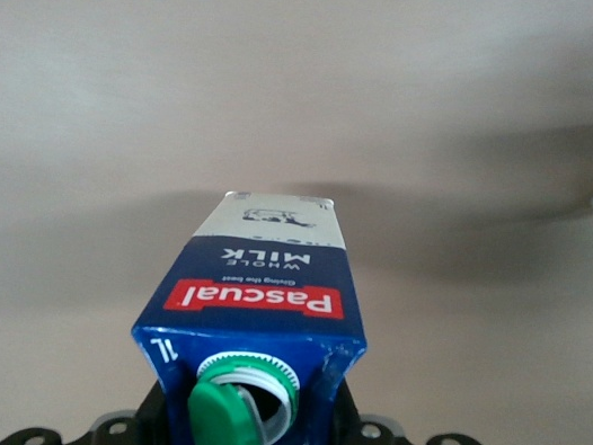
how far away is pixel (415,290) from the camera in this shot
Around 440 millimetres.

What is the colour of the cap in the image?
Green

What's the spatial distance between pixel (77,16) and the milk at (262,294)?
Straight line: 350 millimetres.

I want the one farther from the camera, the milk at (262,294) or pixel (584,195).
Pixel (584,195), by depth.

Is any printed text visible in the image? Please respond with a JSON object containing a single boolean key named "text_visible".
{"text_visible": true}

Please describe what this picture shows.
The picture shows an open carton of Pascual whole milk, seen upside down between the dark jaws of a gripper against a plain, pale surface.

